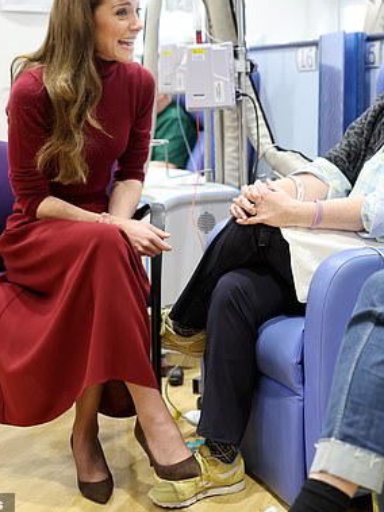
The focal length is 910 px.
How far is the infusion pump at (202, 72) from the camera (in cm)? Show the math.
Edges: (158, 76), (237, 76)
Real span: about 27.5 cm
Span in pixels = 237 - 158 = 79 px
Depth = focal length * real span / span in pixels = 910 * 27.5 / 79 = 316.8 cm
